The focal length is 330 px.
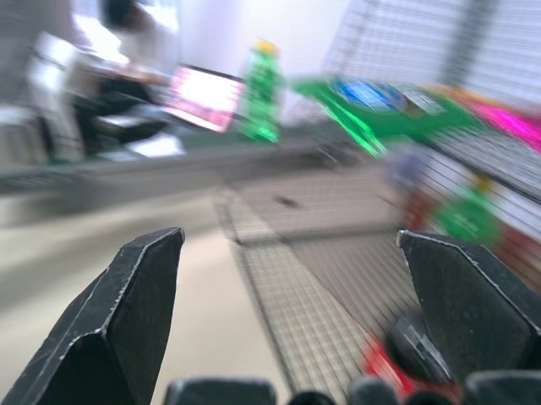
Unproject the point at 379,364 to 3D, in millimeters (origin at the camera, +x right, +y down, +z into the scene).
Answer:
(75, 107, 217)

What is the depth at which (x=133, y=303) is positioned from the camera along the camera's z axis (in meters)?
0.066

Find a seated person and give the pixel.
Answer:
(129, 56)

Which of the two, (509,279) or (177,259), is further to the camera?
(177,259)

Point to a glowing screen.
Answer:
(203, 97)

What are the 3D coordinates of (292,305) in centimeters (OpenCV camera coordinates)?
(2.9, 11.4, 36.3)

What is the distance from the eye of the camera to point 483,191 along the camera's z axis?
0.320 m

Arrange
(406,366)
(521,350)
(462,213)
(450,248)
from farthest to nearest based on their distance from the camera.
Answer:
(462,213) → (406,366) → (450,248) → (521,350)

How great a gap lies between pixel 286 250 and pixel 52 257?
0.919 feet

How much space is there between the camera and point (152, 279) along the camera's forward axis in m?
0.076

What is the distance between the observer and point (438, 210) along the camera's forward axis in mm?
353

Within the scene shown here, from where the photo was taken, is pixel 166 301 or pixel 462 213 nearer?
pixel 166 301

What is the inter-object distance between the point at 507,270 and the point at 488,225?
0.310 meters

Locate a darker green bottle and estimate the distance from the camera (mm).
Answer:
[467,216], 328 mm

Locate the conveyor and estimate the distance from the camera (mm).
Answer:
(110,295), 63 mm

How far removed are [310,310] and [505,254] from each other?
0.767 ft

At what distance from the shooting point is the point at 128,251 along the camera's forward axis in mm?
75

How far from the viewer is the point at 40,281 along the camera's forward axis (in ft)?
1.176

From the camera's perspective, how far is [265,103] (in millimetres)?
583

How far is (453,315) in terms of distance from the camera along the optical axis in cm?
7.7

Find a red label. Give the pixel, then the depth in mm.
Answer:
[381, 366], 215 mm

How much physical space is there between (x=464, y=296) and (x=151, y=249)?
7.1cm
